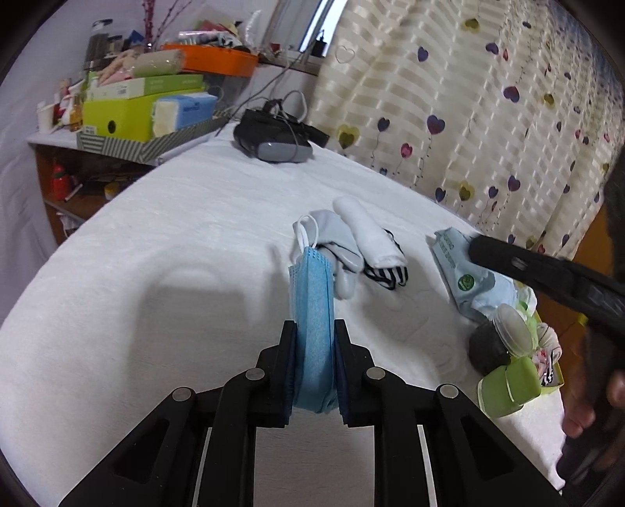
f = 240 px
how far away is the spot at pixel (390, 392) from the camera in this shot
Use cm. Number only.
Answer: 6.7
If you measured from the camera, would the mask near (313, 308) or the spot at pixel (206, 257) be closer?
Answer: mask near (313, 308)
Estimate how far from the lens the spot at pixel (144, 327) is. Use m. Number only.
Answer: 0.131
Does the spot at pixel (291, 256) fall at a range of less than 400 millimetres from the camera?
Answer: Yes.
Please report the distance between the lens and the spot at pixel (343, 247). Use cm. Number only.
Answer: 20.5
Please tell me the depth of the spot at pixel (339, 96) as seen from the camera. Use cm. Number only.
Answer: 51.4
